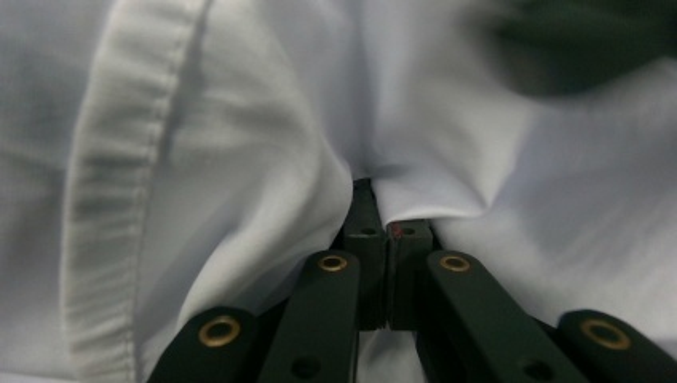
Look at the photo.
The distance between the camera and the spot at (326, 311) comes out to 6 centimetres.
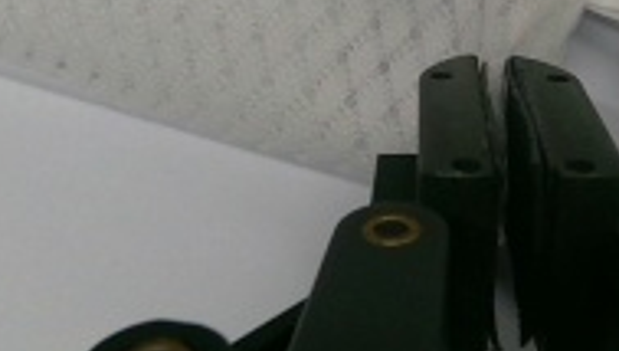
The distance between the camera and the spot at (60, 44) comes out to 13 centimetres.
